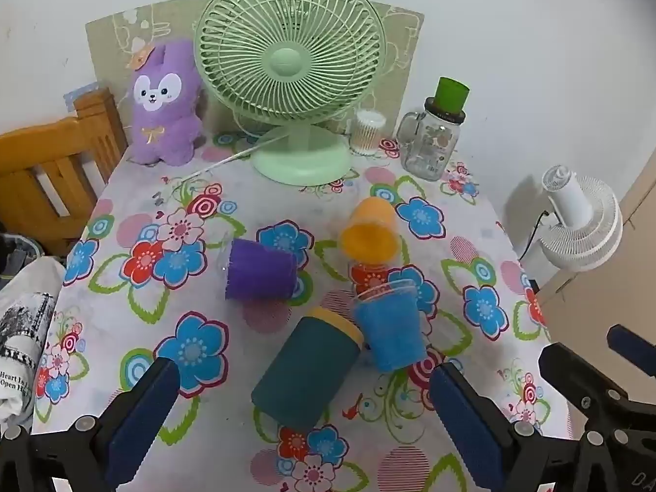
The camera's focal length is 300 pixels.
Rebuilding this photo as paper cutout layers, should the green desk fan be placed in front of the purple plush toy? Answer: Yes.
If I exchange the positions of the purple plush toy and the green desk fan, which way does the purple plush toy travel in this photo, right or left? Answer: Right.
If the purple plush toy gets towed away from the middle of the image, which side goes first, right or left? Answer: Left.
Would it be a mistake to describe the purple cup at (260, 271) as being to the left of the blue cup at (385, 311) in this photo? Answer: No.
To stretch a string straight from the camera to one object, which needs the longer string, the purple plush toy or the green desk fan? Answer: The purple plush toy.
